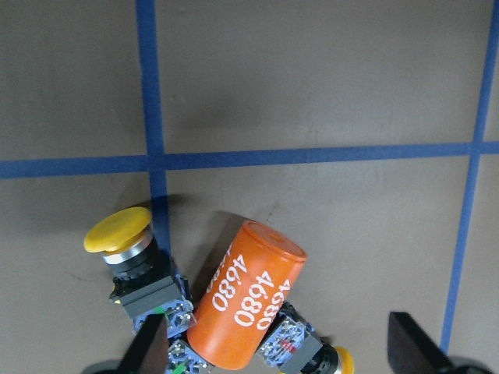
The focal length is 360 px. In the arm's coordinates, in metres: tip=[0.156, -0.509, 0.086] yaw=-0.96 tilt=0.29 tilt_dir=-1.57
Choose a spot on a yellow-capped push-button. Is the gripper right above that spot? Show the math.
Yellow-capped push-button: pixel (298, 347)
Going straight down, the gripper lands at: (255, 271)
Offset right in the picture ≈ 0.033 m
Offset up in the picture ≈ -0.068 m
Picture right, in the arm's axes = (cos(yaw), sin(yaw)) = (cos(-0.96), sin(-0.96)) = (0.574, -0.819)
Picture up, in the arm's axes = (-sin(yaw), cos(yaw)) = (0.819, 0.574)
Move = offset right × picture right + offset up × picture up = 0.033 × (0.574, -0.819) + (-0.068) × (0.819, 0.574) = (-0.037, -0.066) m
Target = tip + move = (0.156, -0.509) + (-0.037, -0.066) = (0.119, -0.575) m
Length of the move = √((-0.037)² + (-0.066)²) = 0.076 m
Lined up (within 0.02 m)? 0.076 ≥ 0.02, so no
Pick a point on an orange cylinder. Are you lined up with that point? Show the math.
Orange cylinder: pixel (249, 308)
Going straight down, the gripper lands at: (255, 271)
Offset right in the picture ≈ -0.004 m
Offset up in the picture ≈ -0.023 m
Picture right, in the arm's axes = (cos(yaw), sin(yaw)) = (cos(-0.96), sin(-0.96)) = (0.574, -0.819)
Picture up, in the arm's axes = (-sin(yaw), cos(yaw)) = (0.819, 0.574)
Move = offset right × picture right + offset up × picture up = -0.004 × (0.574, -0.819) + (-0.023) × (0.819, 0.574) = (-0.021, -0.010) m
Target = tip + move = (0.156, -0.509) + (-0.021, -0.010) = (0.135, -0.519) m
Length of the move = √((-0.021)² + (-0.010)²) = 0.023 m
Lined up (within 0.02 m)? 0.023 ≥ 0.02, so no
